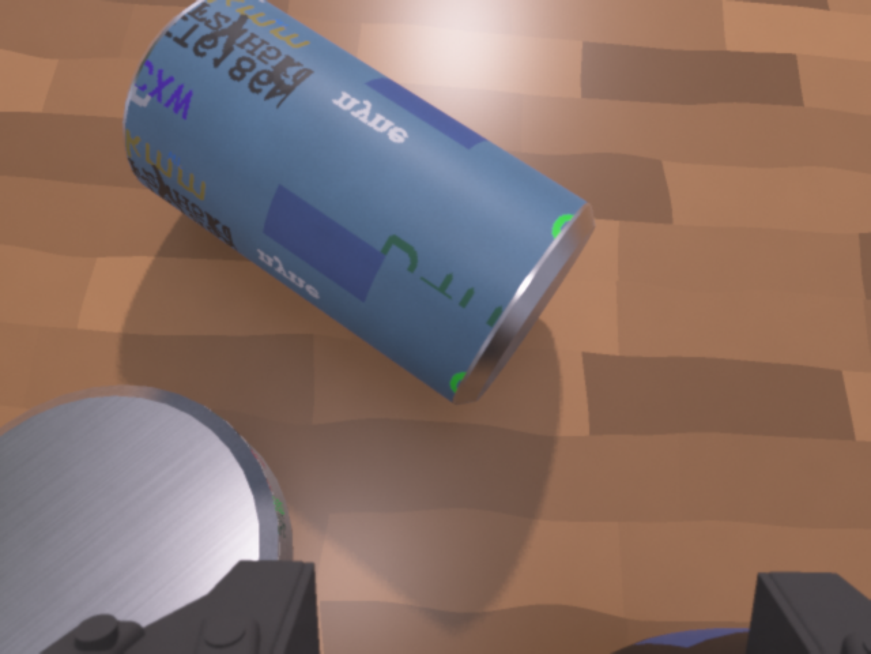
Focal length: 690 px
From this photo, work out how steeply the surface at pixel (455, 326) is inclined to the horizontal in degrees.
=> 46
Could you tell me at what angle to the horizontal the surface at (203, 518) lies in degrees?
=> 0
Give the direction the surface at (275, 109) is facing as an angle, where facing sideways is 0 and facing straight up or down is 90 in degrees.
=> 77
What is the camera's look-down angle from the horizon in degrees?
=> 69
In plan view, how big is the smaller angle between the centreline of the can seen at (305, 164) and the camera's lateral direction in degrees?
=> 35
